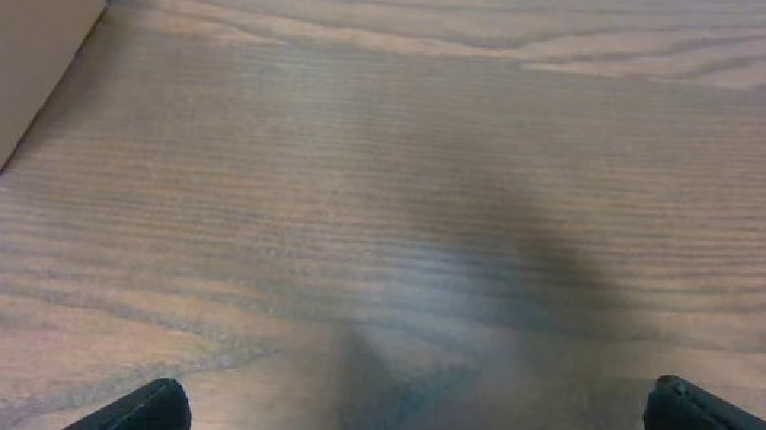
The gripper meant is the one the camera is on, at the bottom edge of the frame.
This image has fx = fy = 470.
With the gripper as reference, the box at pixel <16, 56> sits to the left.
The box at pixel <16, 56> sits 22 centimeters from the camera.
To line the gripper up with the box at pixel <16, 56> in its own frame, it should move 19 centimeters left and 6 centimeters up.
